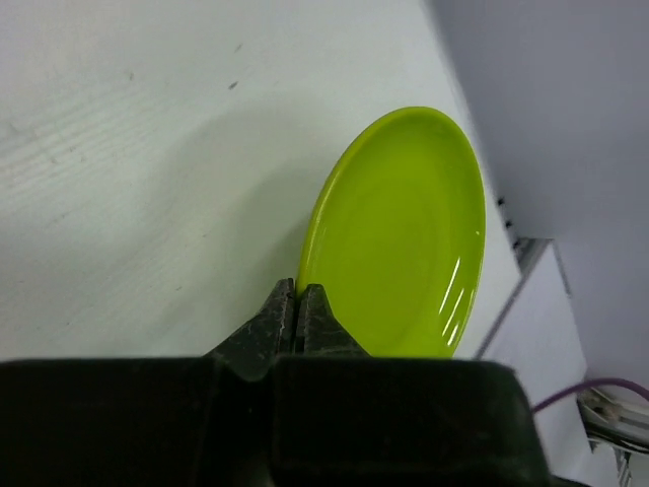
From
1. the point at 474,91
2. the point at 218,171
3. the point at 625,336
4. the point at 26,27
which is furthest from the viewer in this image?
the point at 625,336

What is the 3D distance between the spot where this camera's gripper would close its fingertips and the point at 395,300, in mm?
73

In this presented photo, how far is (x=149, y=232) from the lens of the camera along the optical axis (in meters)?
0.188

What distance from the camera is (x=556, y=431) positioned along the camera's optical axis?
1.641 feet

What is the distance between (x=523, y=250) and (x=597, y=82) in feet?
0.623

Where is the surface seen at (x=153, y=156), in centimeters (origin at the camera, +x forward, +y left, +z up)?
(18.9, 7.8, 4.3)

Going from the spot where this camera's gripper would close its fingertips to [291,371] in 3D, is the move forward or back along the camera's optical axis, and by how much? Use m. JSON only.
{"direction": "back", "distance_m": 0.115}

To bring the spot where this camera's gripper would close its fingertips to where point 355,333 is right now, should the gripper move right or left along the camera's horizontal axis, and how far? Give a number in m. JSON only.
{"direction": "right", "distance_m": 0.023}

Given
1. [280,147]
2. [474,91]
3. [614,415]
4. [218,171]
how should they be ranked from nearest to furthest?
[218,171]
[280,147]
[474,91]
[614,415]

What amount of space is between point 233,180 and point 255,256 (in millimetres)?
43

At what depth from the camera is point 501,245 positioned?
395mm

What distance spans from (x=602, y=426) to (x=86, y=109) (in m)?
0.693

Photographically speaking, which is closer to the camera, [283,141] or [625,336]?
[283,141]

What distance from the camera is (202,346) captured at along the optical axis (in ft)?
0.678

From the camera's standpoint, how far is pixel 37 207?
16.0cm

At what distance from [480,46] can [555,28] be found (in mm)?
60

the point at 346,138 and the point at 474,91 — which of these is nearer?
the point at 346,138

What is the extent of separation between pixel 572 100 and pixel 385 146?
264mm

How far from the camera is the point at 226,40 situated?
8.24 inches

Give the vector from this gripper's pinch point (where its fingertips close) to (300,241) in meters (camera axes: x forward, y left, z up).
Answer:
(0.094, 0.004, 0.020)

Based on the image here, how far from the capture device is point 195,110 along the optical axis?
20.0 cm

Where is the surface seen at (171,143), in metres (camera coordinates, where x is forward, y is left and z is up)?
(0.194, 0.071, 0.051)

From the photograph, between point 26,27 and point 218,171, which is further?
point 218,171

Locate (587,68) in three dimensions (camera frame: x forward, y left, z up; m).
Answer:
(0.320, -0.221, 0.146)

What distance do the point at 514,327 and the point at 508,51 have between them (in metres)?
0.267

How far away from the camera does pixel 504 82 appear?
1.196 feet

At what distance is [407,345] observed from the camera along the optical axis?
0.213 m
